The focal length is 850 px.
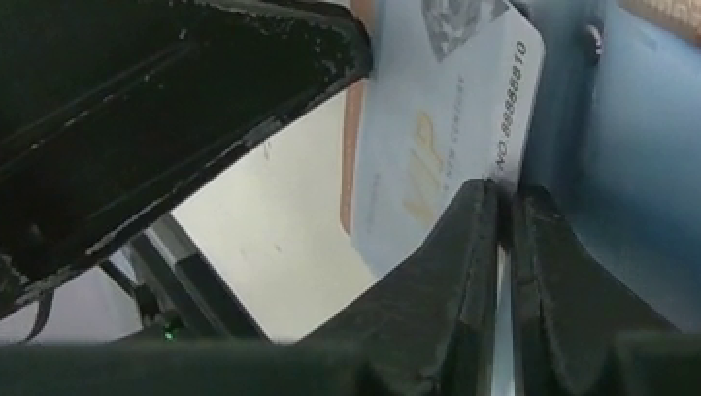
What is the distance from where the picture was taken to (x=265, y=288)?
14.35 inches

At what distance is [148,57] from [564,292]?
10.7 centimetres

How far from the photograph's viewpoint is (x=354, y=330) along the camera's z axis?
0.278 feet

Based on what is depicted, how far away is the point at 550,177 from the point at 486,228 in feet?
0.092

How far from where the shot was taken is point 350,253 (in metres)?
0.264

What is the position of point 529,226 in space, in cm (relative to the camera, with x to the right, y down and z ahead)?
(2.5, 0.4, 11.6)

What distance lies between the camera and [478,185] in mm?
138

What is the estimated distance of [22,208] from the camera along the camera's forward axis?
0.573ft

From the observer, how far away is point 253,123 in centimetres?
18.1

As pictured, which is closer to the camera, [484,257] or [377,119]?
[484,257]

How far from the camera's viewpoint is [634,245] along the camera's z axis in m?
0.130

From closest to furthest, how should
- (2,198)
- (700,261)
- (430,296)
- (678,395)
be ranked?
1. (678,395)
2. (430,296)
3. (700,261)
4. (2,198)

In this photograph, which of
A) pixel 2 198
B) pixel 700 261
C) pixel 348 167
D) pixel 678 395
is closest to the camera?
pixel 678 395

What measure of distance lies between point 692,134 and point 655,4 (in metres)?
0.020

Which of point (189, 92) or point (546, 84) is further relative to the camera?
point (189, 92)

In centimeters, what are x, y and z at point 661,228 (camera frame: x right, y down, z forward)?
(4.7, 0.5, 12.3)

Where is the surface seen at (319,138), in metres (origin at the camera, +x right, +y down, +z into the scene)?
(-0.008, -0.018, 0.254)

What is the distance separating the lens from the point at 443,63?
0.510 feet

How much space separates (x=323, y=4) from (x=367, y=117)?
0.027 m

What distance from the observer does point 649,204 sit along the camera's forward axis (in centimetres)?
12.4

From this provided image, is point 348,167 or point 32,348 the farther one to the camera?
point 348,167

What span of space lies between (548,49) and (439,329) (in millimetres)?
61

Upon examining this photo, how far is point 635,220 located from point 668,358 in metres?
0.101
